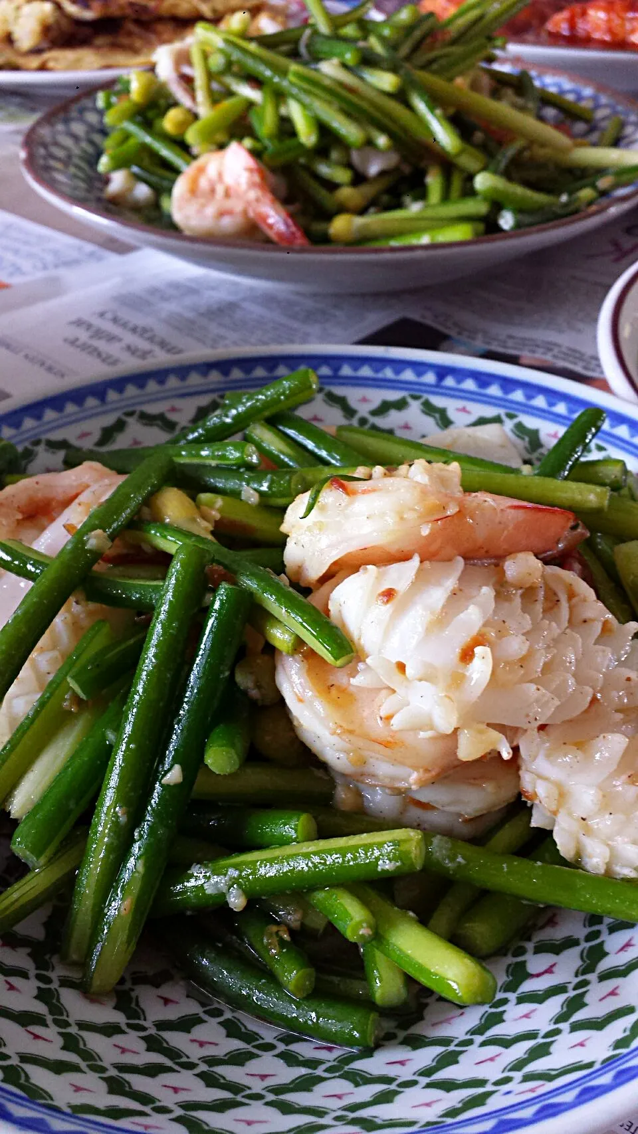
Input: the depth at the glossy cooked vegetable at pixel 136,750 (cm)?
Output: 22.0 centimetres
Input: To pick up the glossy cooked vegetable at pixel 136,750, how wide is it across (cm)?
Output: 0.6 centimetres
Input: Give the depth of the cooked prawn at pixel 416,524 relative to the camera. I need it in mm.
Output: 224 millimetres
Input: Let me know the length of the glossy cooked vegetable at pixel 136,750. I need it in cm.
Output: 6.2 centimetres
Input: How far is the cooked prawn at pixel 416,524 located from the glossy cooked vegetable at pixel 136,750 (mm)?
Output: 52 millimetres
